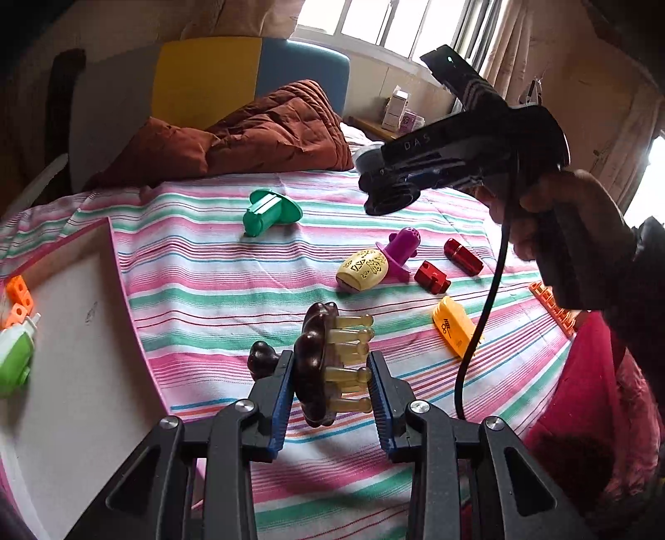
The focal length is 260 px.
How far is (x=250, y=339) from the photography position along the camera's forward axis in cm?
19.4

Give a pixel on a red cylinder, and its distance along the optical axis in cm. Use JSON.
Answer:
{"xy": [464, 256], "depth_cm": 35.8}

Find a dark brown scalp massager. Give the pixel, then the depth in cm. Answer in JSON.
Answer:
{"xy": [316, 366], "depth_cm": 10.2}

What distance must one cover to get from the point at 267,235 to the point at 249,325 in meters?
0.13

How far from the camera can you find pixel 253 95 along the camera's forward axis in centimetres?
68.2

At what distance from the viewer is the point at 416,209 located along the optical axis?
0.46 meters

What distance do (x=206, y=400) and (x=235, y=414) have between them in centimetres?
9.7

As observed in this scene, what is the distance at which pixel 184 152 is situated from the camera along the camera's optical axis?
307mm

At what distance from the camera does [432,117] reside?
1309 mm

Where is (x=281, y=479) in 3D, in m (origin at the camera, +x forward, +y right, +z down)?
(0.124, -0.030, 0.116)

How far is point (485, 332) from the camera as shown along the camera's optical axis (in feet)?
0.89

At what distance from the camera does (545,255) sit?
12.9 centimetres

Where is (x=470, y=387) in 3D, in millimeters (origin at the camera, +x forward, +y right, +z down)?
(208, 136, 94)

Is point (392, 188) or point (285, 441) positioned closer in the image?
point (285, 441)

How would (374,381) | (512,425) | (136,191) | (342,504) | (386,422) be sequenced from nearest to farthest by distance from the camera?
(386,422), (374,381), (342,504), (512,425), (136,191)

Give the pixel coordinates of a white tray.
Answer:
(83,353)

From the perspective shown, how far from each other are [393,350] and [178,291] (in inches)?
7.80

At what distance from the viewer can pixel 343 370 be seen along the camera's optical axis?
0.351 feet

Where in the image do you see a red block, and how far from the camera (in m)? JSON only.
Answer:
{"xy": [432, 278], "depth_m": 0.299}

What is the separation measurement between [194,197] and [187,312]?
0.692ft

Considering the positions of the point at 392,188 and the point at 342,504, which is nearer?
the point at 342,504
